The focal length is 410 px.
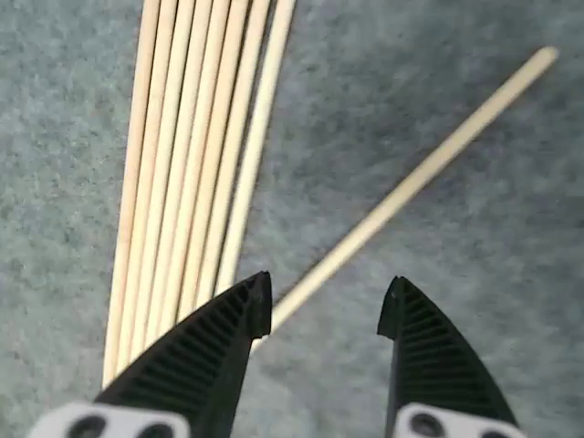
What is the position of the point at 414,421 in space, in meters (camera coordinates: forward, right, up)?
(0.074, 0.023, -0.036)

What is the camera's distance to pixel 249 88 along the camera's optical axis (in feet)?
0.52

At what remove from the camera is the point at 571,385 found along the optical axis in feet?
0.53

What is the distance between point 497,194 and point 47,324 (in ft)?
0.68

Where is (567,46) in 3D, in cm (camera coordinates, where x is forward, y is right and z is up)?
(13.8, 9.4, 5.7)

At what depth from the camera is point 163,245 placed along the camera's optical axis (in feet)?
0.58

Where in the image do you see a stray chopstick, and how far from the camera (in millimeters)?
(411, 182), 152 millimeters

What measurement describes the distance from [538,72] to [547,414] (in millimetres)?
131

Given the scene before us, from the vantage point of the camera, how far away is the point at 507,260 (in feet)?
0.50

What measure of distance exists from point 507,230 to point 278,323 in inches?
3.76

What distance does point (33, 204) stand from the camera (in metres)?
0.19

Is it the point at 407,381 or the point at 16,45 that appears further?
the point at 16,45

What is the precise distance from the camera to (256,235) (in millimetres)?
168

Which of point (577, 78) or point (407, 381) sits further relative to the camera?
point (577, 78)

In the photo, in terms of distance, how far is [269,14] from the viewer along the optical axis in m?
0.15

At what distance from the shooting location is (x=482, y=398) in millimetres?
82

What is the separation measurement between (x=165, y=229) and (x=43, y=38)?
0.304 ft

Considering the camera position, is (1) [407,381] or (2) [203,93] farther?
(2) [203,93]
